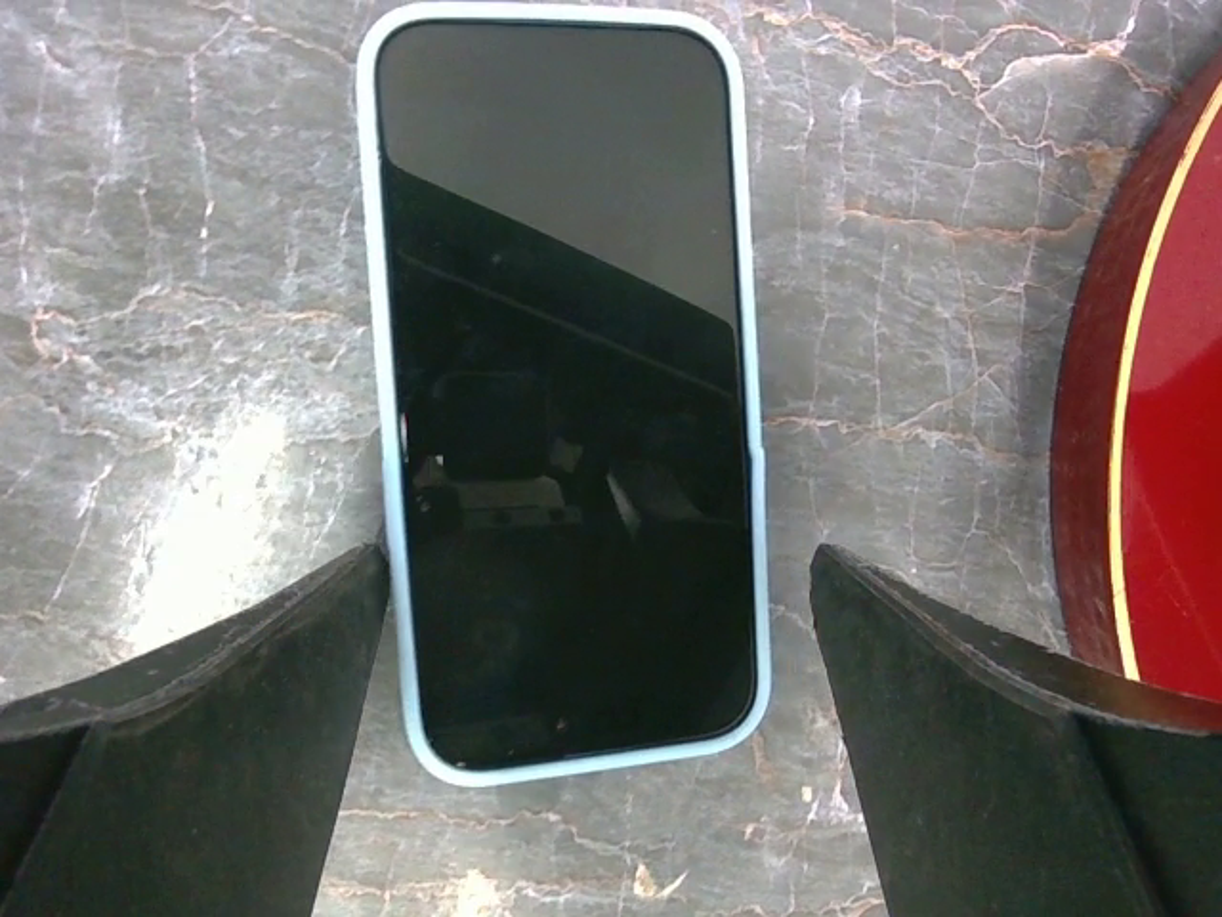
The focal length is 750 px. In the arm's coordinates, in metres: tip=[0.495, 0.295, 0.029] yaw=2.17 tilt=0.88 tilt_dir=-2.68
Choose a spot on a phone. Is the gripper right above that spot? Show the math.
Phone: pixel (554, 151)
Going straight down, the gripper lands at: (596, 563)
Offset right in the picture ≈ -0.009 m
Offset up in the picture ≈ 0.080 m
Picture right, in the arm's axes = (cos(yaw), sin(yaw)) = (cos(2.17), sin(2.17)) = (-0.564, 0.826)
Picture up, in the arm's axes = (-sin(yaw), cos(yaw)) = (-0.826, -0.564)
Move = offset right × picture right + offset up × picture up = -0.009 × (-0.564, 0.826) + 0.080 × (-0.826, -0.564) = (-0.061, -0.053) m
Goal = tip + move = (0.495, 0.295) + (-0.061, -0.053) = (0.434, 0.242) m
Length of the move = √((-0.061)² + (-0.053)²) = 0.081 m
Lined up (within 0.02 m)? 0.081 ≥ 0.02, so no
